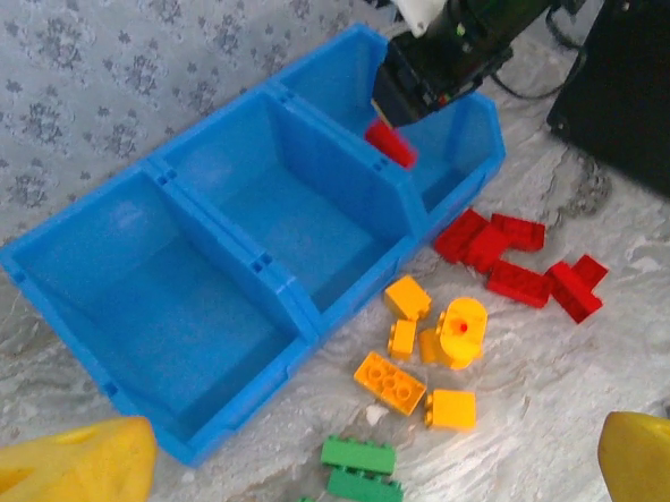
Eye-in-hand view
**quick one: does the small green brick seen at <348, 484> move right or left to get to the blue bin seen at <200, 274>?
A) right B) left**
B

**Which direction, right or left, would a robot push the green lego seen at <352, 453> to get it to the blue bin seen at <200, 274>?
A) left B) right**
A

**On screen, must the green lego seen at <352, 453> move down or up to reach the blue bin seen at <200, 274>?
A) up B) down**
A

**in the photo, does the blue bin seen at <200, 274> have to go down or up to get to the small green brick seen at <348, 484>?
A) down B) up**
A

